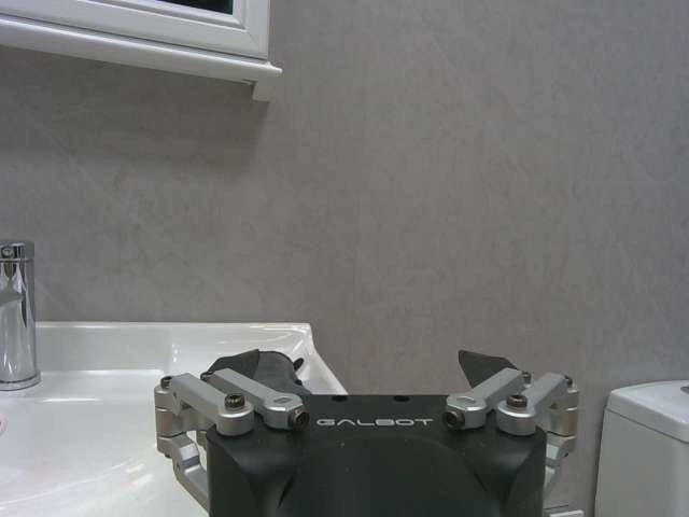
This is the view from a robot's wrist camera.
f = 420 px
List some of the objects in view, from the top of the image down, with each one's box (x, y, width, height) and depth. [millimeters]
1. white wall cabinet: [0, 0, 281, 100]; 543 mm
2. white ceramic sink: [0, 323, 344, 194]; 507 mm
3. white toilet tank: [595, 381, 94, 136]; 820 mm

